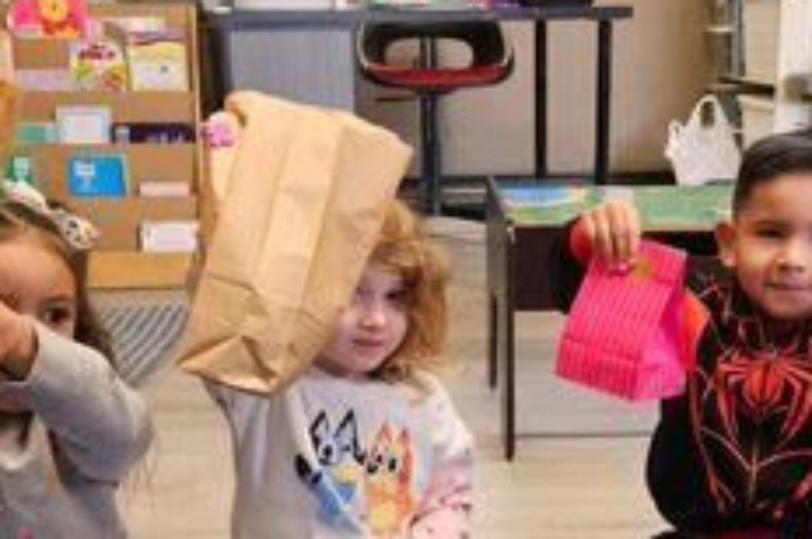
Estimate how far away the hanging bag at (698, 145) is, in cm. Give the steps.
Endpoints: (703, 95), (703, 185)
True size: about 25.5 cm
Size in the image = 185 - 95 = 90 px
Focal length: about 1220 px
Distance from the camera = focal length * true size / size in the image = 1220 * 25.5 / 90 = 345.7 cm
